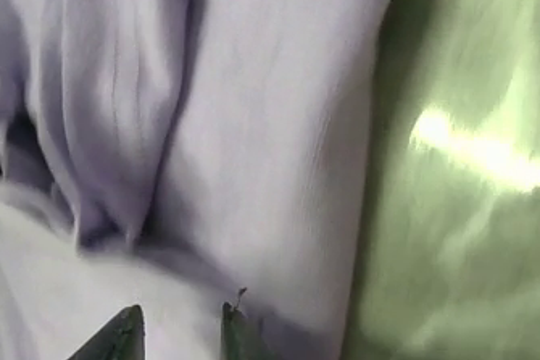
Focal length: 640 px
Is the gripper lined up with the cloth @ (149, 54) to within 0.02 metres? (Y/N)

N

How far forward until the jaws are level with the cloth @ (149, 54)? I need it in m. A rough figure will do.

0.04 metres

